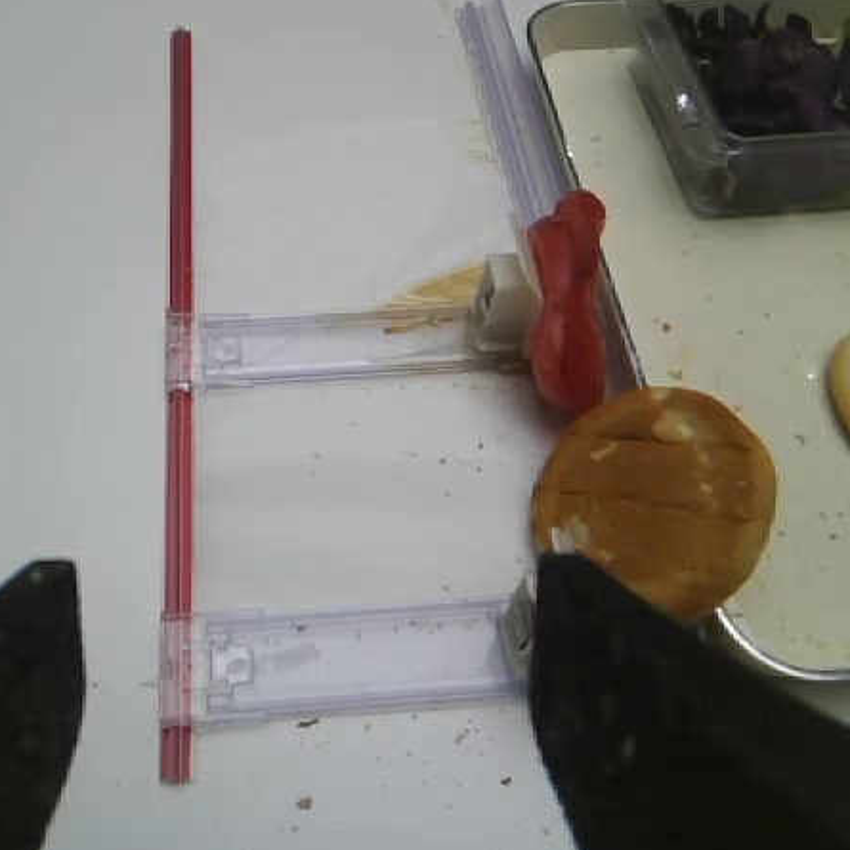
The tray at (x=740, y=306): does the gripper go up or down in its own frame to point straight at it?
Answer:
It's down.
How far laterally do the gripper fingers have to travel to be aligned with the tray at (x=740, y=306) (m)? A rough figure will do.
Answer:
Around 0.20 metres to the right.
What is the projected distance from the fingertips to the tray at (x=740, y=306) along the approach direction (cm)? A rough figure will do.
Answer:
It's 30 centimetres.
